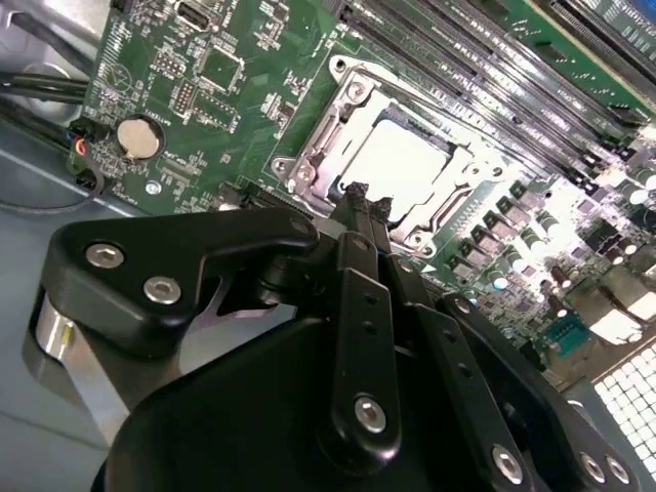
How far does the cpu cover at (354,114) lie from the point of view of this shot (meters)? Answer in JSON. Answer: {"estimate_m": 0.185}
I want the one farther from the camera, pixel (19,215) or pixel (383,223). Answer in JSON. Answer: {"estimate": "pixel (19,215)"}
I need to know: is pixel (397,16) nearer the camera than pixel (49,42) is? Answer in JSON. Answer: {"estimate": true}
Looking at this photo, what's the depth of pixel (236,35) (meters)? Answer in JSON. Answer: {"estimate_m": 0.176}
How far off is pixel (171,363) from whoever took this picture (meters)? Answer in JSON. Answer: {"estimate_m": 0.073}
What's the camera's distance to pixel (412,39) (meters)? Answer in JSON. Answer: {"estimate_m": 0.172}
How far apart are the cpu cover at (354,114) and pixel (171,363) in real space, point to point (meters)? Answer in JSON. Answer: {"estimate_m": 0.144}
